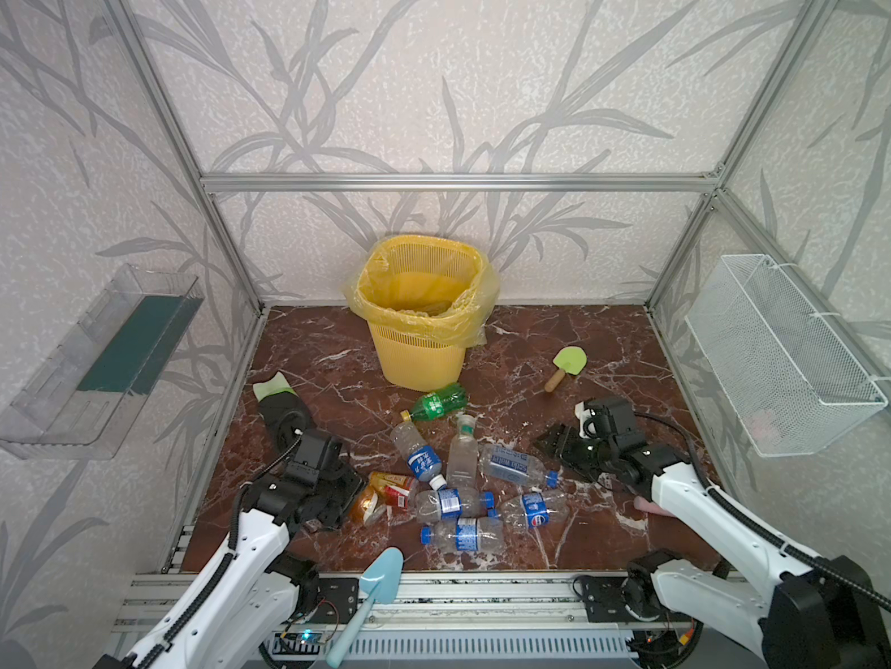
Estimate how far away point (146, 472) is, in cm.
82.2
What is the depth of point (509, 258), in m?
1.18
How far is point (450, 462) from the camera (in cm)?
87.9
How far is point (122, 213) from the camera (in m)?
0.76
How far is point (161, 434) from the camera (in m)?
0.87
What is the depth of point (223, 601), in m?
0.46
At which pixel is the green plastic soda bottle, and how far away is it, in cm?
(453, 398), 97.3 cm
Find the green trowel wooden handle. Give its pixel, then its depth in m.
(572, 359), 1.107 m
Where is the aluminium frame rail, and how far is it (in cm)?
(211, 183), 96.1 cm
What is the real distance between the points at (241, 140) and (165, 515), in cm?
81.9
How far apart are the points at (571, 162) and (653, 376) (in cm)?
57.7
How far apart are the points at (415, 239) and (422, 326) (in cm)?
26.9
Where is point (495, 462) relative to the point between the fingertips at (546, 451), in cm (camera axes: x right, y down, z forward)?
-10.3, 2.5, 1.0
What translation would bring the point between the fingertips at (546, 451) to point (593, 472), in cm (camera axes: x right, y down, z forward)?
4.6, 0.1, -13.6
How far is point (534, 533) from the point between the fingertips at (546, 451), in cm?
16.1
